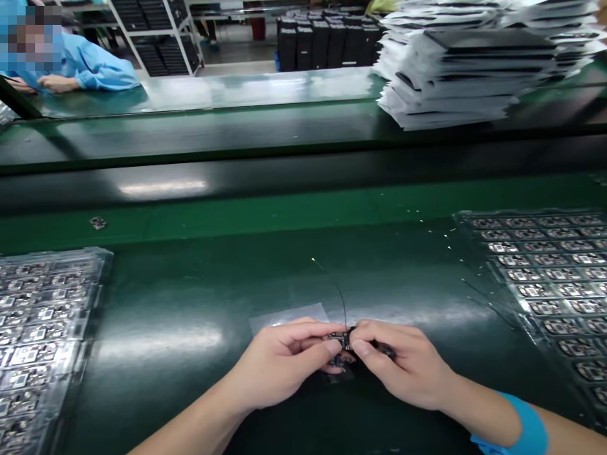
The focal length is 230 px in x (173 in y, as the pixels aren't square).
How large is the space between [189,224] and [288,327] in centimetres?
32.4

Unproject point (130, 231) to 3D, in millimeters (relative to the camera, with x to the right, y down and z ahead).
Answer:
(-326, 10, 409)

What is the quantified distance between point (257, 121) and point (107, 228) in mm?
591

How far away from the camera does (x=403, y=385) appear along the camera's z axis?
0.656ft

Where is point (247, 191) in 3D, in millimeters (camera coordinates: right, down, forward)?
(-125, -104, 516)

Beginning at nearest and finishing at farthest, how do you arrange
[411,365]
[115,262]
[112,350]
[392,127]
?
1. [411,365]
2. [112,350]
3. [115,262]
4. [392,127]

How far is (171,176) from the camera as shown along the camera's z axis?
0.533 m

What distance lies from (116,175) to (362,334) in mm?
655

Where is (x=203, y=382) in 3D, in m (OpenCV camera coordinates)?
(-0.122, 0.252, 0.256)

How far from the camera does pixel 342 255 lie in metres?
0.394

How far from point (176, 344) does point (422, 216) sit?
491 millimetres

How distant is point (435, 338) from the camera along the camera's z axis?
312 millimetres

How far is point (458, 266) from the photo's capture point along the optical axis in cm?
39.3

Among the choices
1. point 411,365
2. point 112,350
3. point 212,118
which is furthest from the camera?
point 212,118

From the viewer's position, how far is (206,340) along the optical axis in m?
0.284

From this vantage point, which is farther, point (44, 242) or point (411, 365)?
point (44, 242)

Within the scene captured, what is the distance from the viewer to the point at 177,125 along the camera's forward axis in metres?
0.714

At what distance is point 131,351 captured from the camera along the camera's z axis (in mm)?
269

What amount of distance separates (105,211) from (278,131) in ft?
1.815

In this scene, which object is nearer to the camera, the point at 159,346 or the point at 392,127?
the point at 159,346

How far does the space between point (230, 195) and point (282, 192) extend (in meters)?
0.114

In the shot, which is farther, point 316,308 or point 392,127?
point 392,127

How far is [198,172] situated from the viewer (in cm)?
55.3
